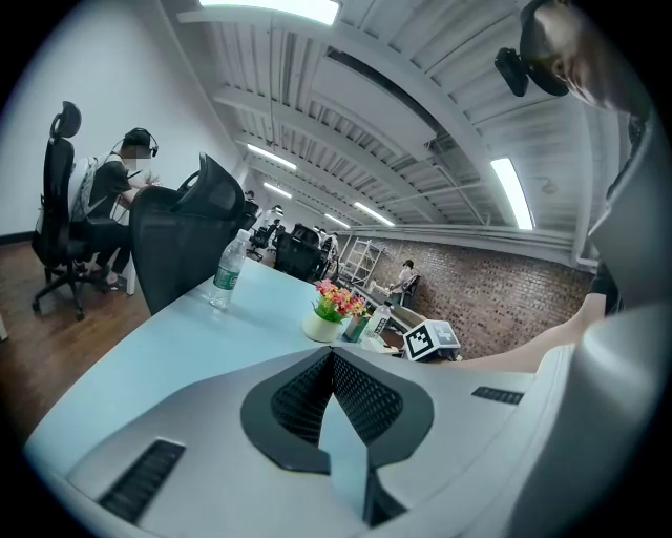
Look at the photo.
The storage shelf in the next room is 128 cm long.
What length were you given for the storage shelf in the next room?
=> 128 cm.
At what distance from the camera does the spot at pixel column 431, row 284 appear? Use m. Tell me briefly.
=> Around 3.23 m.
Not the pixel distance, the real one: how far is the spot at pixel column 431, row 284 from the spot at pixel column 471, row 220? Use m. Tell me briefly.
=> About 1.69 m.
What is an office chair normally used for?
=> Sitting on, usually at a desk.
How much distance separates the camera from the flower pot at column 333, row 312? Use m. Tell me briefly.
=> 0.47 m from the camera.
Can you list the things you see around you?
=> I can see a table, a plastic bottle, a pot of flowers, a cube with a black-and-white marker, office chairs, several people and ceiling lights.
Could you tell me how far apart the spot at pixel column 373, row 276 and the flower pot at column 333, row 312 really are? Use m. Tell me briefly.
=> Straight line: 4.97 m.
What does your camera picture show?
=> It shows a wide-angle view of an open office with a brick wall, where a gripper is held over a light-coloured table and people are sitting in the background.
